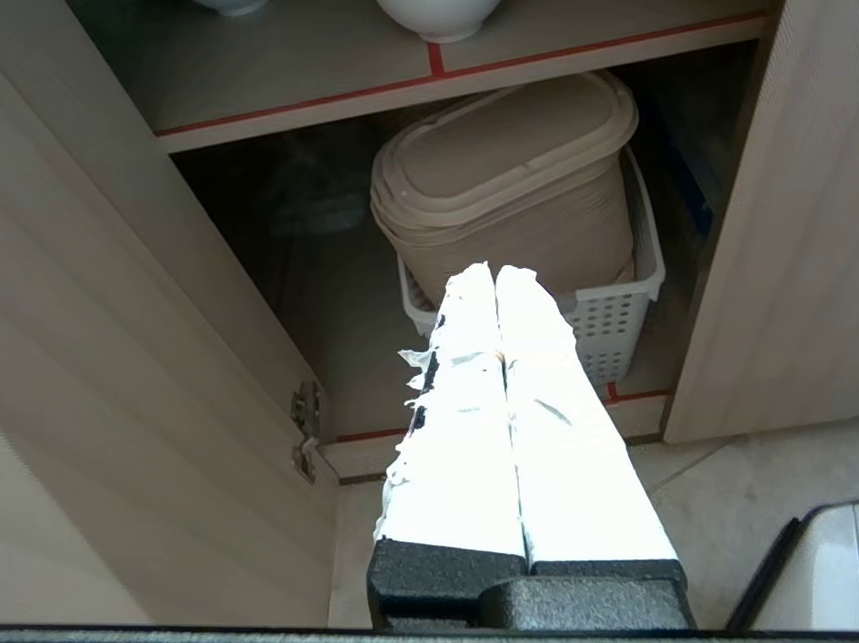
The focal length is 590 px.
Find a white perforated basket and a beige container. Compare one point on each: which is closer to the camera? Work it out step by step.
White perforated basket: at (603, 310), depth ≈ 60.1 cm
Beige container: at (498, 187), depth ≈ 50.6 cm
Comparison: 50.6 < 60.1
Answer: beige container
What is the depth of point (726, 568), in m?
0.665
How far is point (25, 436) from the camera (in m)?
0.311
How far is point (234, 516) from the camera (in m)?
0.503
